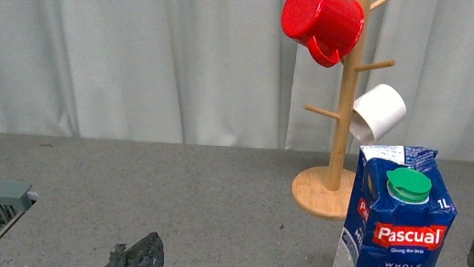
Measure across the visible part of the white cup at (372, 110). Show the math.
Physical span: about 6.4 cm
Endpoints: (360, 96), (389, 130)
Span in the image = sqrt((389 - 360)^2 + (130 - 96)^2) = 45 px
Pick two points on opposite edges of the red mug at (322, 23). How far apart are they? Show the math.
Physical span: about 9.3 cm
Endpoints: (285, 3), (356, 42)
Span in the image = sqrt((356 - 285)^2 + (42 - 3)^2) = 81 px
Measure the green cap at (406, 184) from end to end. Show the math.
Physical span: about 3.4 cm
Endpoints: (388, 184), (431, 184)
Span in the image = 431 - 388 = 43 px
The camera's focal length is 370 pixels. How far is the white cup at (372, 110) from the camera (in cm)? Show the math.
Distance from the camera = focal length * physical span / span in the image = 370 * 6.4 / 45 = 52.6 cm
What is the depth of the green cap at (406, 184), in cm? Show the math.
Distance from the camera = focal length * physical span / span in the image = 370 * 3.4 / 43 = 29.3 cm
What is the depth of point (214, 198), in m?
0.571
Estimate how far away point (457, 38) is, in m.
0.594
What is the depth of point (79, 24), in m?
0.596
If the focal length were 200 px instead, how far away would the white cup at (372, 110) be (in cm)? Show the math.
Distance from the camera = focal length * physical span / span in the image = 200 * 6.4 / 45 = 28.4 cm
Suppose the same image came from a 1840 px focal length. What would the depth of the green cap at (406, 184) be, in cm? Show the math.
Distance from the camera = focal length * physical span / span in the image = 1840 * 3.4 / 43 = 145.5 cm
